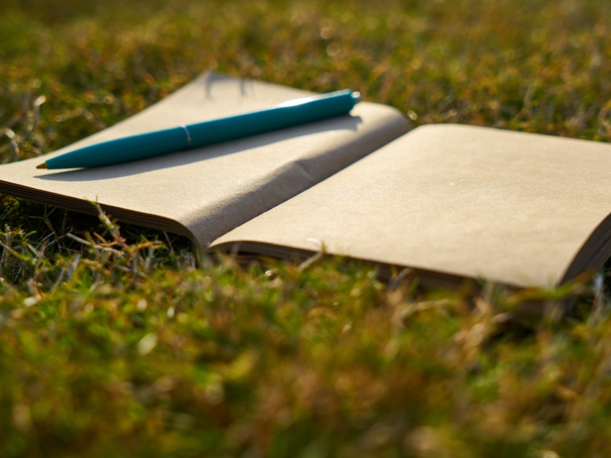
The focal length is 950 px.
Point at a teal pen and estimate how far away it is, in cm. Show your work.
Pixel: (209, 132)
Edges: (37, 166), (357, 100)
Size in pixels = √((357 − 37)² + (166 − 100)²) = 327 px
Physical size ≈ 13.3 cm
Distance = focal length × physical size ÷ size in pixels = 950 × 13.3 ÷ 327 = 38.6 cm
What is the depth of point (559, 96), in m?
0.48
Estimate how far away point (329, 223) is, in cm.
32.2
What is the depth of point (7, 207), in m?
0.37
